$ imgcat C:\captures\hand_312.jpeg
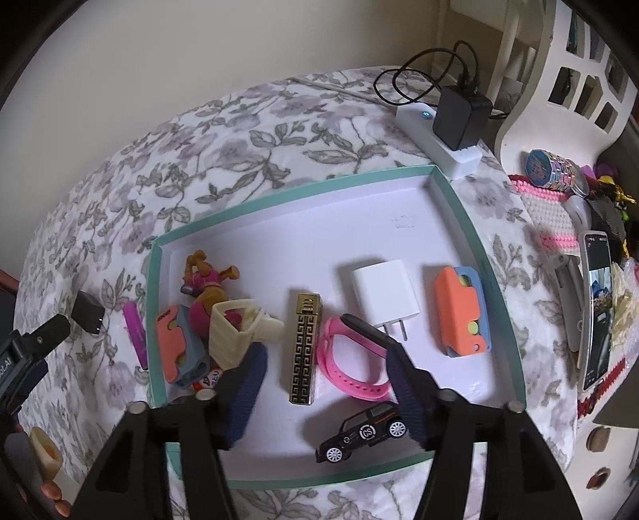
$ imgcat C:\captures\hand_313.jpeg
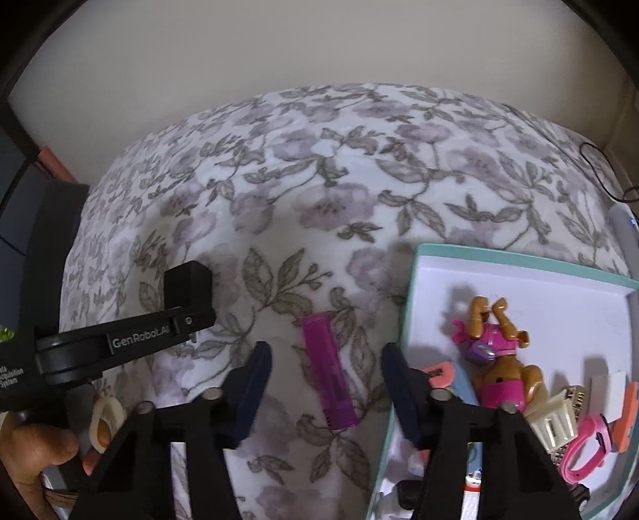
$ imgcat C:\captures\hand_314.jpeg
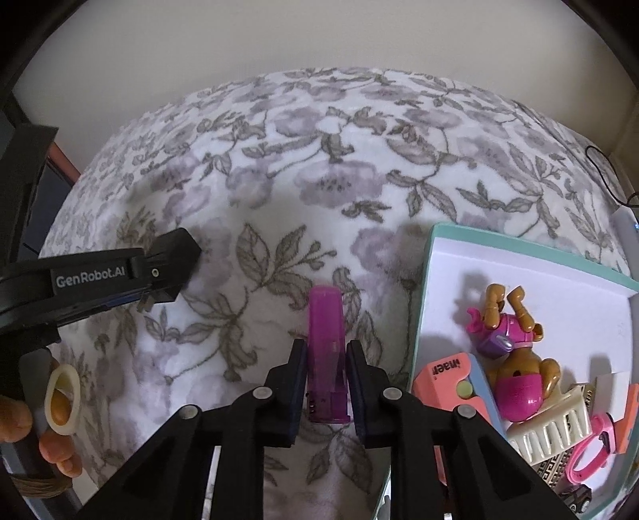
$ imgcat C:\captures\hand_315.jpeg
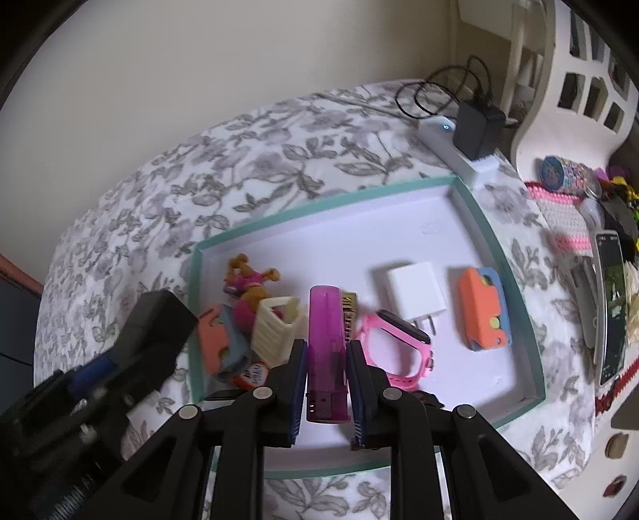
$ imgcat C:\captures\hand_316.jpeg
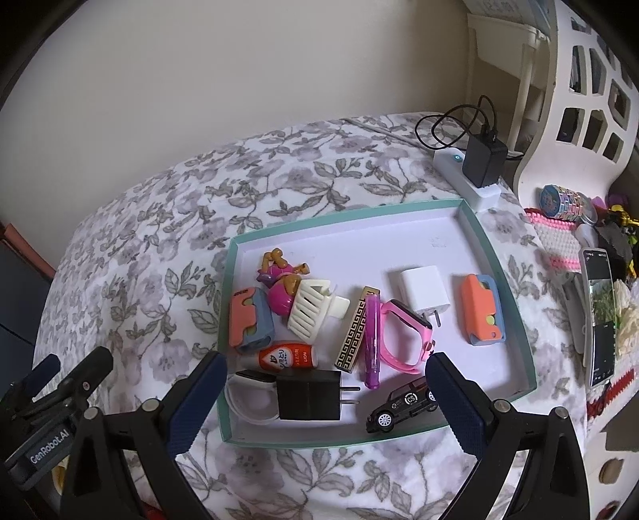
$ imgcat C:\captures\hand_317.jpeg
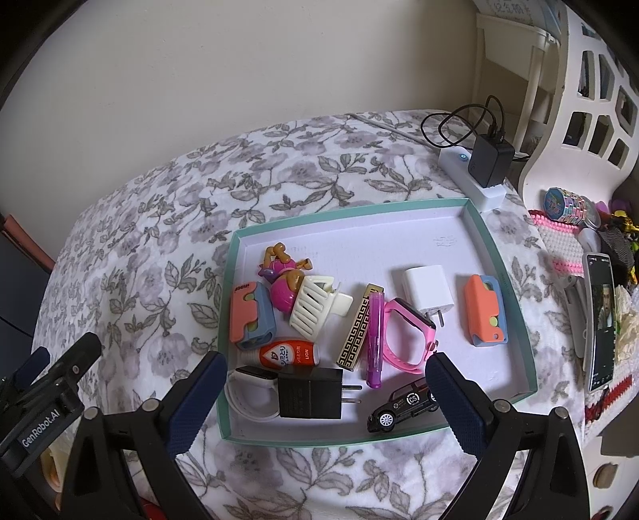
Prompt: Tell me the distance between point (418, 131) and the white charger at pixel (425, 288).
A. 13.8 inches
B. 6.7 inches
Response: A. 13.8 inches

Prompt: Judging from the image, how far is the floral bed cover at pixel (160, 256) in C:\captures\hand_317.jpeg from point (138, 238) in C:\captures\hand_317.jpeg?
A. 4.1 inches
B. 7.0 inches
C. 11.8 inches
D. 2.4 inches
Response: A. 4.1 inches

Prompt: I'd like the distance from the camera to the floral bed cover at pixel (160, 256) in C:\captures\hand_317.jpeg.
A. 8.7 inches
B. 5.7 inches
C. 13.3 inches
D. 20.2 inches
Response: C. 13.3 inches

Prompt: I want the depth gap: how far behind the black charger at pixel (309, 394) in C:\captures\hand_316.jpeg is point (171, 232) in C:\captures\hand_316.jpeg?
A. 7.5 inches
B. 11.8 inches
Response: A. 7.5 inches

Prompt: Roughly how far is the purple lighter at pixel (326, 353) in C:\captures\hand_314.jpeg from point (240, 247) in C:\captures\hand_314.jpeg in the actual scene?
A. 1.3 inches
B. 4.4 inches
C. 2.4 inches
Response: B. 4.4 inches

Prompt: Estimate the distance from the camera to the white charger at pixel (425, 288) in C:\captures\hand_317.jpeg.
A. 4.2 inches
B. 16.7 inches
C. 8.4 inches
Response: C. 8.4 inches

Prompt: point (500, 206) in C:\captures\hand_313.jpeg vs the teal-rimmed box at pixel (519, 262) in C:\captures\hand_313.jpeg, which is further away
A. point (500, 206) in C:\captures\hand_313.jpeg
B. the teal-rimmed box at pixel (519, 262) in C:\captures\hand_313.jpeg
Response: A. point (500, 206) in C:\captures\hand_313.jpeg

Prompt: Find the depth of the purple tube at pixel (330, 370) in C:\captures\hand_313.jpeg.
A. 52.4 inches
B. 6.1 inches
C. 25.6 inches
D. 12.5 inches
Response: B. 6.1 inches

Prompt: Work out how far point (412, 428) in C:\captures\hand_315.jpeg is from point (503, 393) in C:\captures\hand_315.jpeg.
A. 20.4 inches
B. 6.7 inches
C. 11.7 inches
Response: B. 6.7 inches

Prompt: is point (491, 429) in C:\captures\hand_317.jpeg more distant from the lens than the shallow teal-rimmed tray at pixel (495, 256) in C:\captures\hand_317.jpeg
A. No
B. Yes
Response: A. No

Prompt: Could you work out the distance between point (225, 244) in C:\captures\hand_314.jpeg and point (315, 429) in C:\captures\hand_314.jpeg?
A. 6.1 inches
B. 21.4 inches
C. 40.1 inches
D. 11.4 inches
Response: A. 6.1 inches

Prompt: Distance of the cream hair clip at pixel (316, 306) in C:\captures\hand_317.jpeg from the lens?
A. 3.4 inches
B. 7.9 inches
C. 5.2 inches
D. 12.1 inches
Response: B. 7.9 inches

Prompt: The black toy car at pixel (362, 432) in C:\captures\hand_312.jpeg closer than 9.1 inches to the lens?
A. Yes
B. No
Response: A. Yes

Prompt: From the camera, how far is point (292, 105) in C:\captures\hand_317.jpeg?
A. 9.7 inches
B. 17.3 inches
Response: B. 17.3 inches

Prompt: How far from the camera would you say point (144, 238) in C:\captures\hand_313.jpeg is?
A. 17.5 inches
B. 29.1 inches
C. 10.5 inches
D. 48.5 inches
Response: C. 10.5 inches

